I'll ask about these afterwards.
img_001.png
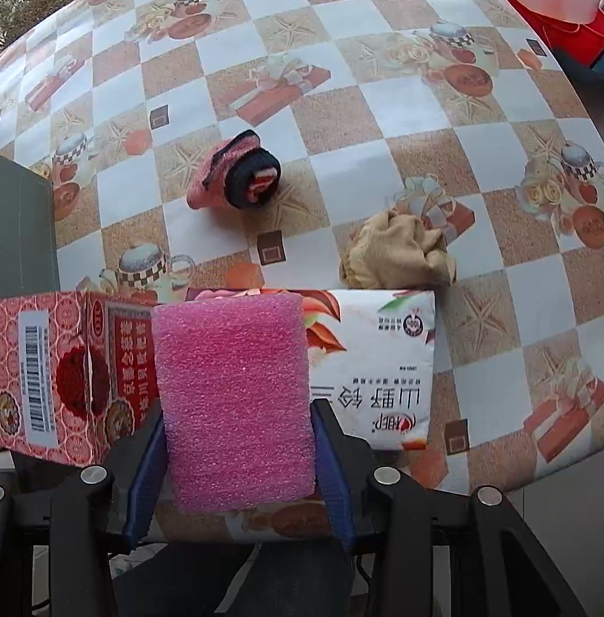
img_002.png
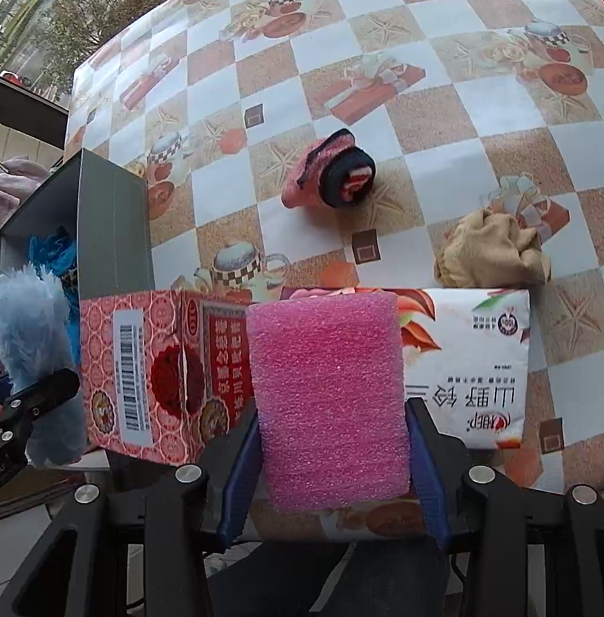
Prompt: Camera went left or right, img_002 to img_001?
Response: right

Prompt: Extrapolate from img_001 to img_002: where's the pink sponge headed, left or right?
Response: right

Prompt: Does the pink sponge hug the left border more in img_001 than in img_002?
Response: yes

